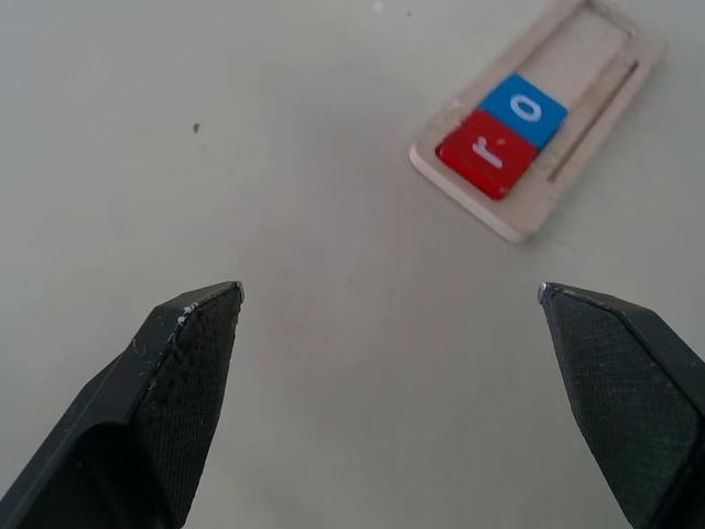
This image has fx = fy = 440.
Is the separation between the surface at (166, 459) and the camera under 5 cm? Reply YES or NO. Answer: NO
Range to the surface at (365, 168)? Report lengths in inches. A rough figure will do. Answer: about 6 in
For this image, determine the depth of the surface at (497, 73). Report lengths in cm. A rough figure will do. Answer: about 20 cm
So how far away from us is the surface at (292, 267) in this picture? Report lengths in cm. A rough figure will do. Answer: about 14 cm
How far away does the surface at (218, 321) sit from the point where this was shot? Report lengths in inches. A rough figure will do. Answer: about 3 in
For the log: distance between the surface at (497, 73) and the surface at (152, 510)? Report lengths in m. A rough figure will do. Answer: about 0.21 m
